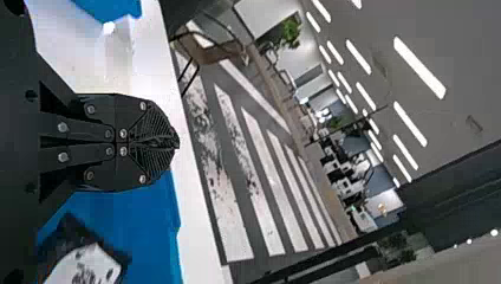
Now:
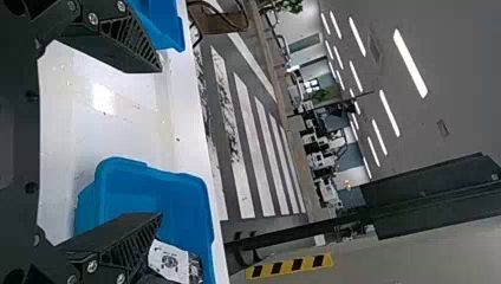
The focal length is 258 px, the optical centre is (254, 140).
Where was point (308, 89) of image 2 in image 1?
[321, 119]
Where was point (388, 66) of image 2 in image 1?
[396, 78]
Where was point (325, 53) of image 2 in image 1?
[330, 82]
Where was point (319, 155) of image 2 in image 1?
[345, 182]
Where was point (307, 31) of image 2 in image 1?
[309, 64]
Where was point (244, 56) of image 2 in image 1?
[250, 93]
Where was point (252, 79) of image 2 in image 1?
[263, 116]
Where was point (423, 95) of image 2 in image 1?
[441, 96]
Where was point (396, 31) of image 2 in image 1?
[396, 41]
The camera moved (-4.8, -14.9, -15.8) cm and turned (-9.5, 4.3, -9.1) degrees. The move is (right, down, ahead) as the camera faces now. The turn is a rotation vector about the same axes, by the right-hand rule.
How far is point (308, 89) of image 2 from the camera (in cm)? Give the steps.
Match in image 1: (321, 119)
Lens distortion: small
Corrected for the turn = (321, 119) rotated by (9.5, -4.3, 9.1) degrees = (308, 85)
Parallax in y = 85 - 89 = -4 px, too small to triangulate
Estimated depth ~ 772.2 cm
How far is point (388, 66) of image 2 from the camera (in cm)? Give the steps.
Match in image 1: (396, 78)
Lens distortion: small
Corrected for the turn = (396, 78) rotated by (9.5, -4.3, 9.1) degrees = (389, 57)
Parallax in y = 57 - 66 = -9 px, too small to triangulate
Estimated depth ~ 546.0 cm
